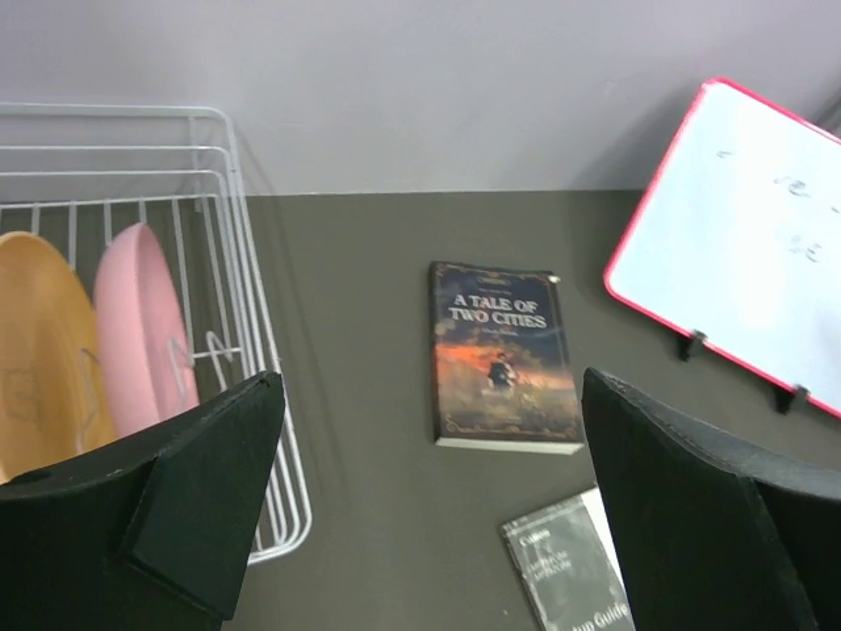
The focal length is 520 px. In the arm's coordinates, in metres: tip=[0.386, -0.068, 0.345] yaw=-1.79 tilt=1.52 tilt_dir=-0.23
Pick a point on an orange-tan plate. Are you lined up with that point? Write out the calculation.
Orange-tan plate: at (54, 410)
Spot straight below the gripper: (325, 581)
Error right in the picture: about -0.201 m
Error up in the picture: about 0.078 m
Picture right, in the arm's axes = (cos(yaw), sin(yaw)) = (cos(-1.79), sin(-1.79)) = (-0.217, -0.976)
Picture up, in the arm's axes = (-sin(yaw), cos(yaw)) = (0.976, -0.217)
Move = error right * picture right + error up * picture up = -0.201 * (-0.217, -0.976) + 0.078 * (0.976, -0.217) = (0.120, 0.179) m
Target = tip + move = (0.386, -0.068) + (0.120, 0.179) = (0.506, 0.111) m
Distance to move = sqrt(0.120^2 + 0.179^2) = 0.216 m
Lined up (within 0.02 m)? 0.216 >= 0.02, so no
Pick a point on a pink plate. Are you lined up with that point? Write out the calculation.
Pink plate: at (145, 354)
Spot straight below the gripper: (325, 581)
Error right in the picture: about -0.118 m
Error up in the picture: about 0.063 m
Picture right, in the arm's axes = (cos(yaw), sin(yaw)) = (cos(-1.79), sin(-1.79)) = (-0.217, -0.976)
Picture up, in the arm's axes = (-sin(yaw), cos(yaw)) = (0.976, -0.217)
Move = error right * picture right + error up * picture up = -0.118 * (-0.217, -0.976) + 0.063 * (0.976, -0.217) = (0.087, 0.101) m
Target = tip + move = (0.386, -0.068) + (0.087, 0.101) = (0.473, 0.033) m
Distance to move = sqrt(0.087^2 + 0.101^2) = 0.133 m
Lined up (within 0.02 m)? 0.133 >= 0.02, so no
